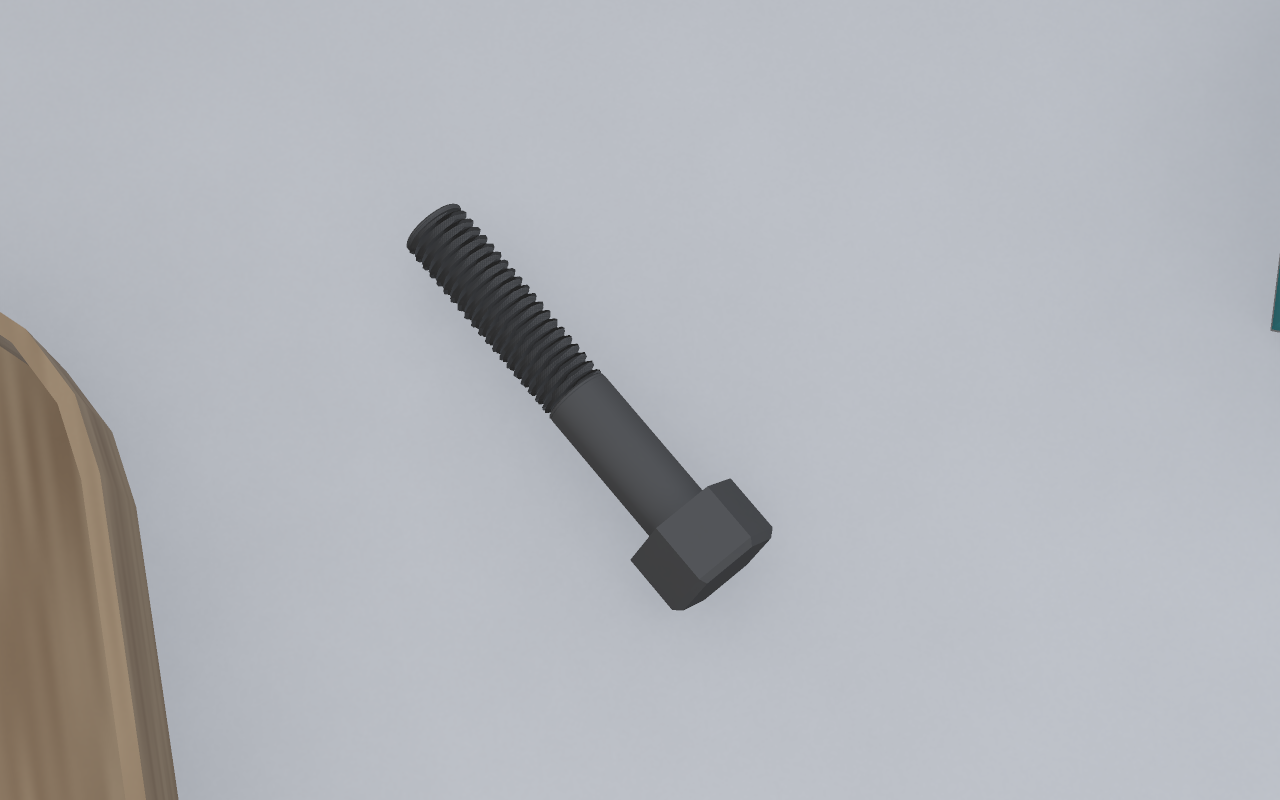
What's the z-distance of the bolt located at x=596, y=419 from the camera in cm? 28.9 centimetres
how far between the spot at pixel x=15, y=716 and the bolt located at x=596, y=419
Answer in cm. 8.9 centimetres
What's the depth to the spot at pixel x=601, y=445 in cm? 28.9 centimetres
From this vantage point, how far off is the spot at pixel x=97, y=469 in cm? 27.9 centimetres
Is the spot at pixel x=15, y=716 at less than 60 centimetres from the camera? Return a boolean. true
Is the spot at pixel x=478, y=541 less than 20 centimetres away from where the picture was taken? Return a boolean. false
